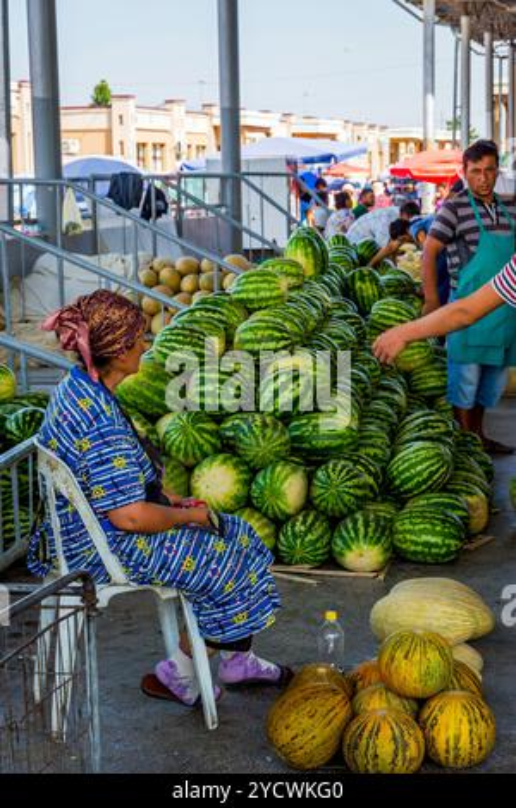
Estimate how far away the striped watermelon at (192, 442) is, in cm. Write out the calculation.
Edge pixels: (159, 439), (221, 439)
Physical size ≈ 29.4 cm
Size in the image = 221 - 159 = 62 px
Focal length ≈ 1150 px
Depth = focal length × physical size / size in the image = 1150 × 29.4 / 62 = 545.3 cm
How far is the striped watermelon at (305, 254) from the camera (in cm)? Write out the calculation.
Edge pixels: (290, 235), (326, 270)
Physical size ≈ 30.7 cm
Size in the image = √((326 - 290)² + (270 - 235)²) = 50 px
Depth = focal length × physical size / size in the image = 1150 × 30.7 / 50 = 706.1 cm
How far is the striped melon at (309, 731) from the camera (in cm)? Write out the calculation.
Edge pixels: (309, 684), (309, 770)
Physical size ≈ 24.9 cm
Size in the image = 770 - 684 = 86 px
Depth = focal length × physical size / size in the image = 1150 × 24.9 / 86 = 333.0 cm
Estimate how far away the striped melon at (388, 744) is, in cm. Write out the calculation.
Edge pixels: (342, 743), (425, 743)
Physical size ≈ 23.4 cm
Size in the image = 425 - 342 = 83 px
Depth = focal length × physical size / size in the image = 1150 × 23.4 / 83 = 324.2 cm
